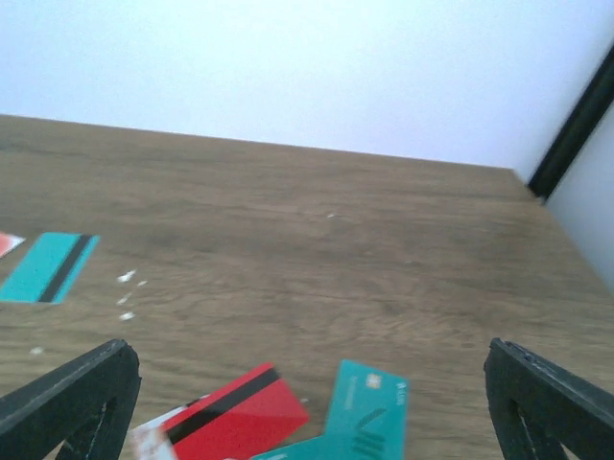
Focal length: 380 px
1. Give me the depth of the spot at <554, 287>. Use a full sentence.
The camera is separated from the spot at <554, 287> by 39.8 centimetres.
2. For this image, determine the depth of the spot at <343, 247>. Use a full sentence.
From where the picture was taken, the spot at <343, 247> is about 40.7 centimetres away.
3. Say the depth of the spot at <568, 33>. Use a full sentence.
From the viewpoint of this photo, the spot at <568, 33> is 47.4 centimetres away.
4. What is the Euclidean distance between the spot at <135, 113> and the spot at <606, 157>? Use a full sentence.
distance from the spot at <135, 113> to the spot at <606, 157> is roughly 65.8 centimetres
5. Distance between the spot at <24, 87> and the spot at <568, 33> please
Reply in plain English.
Straight-line distance, the spot at <24, 87> to the spot at <568, 33>: 73.3 centimetres.
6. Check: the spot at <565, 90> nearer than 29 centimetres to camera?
No.
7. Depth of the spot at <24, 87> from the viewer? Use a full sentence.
Seen from the camera, the spot at <24, 87> lies at a depth of 51.9 centimetres.
